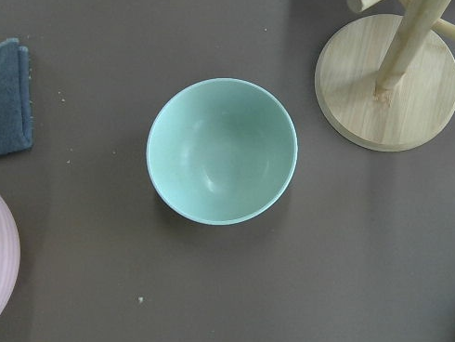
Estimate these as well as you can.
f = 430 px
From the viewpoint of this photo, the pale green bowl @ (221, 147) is 428 millimeters away.
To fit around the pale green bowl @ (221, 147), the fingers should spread 133 millimeters.
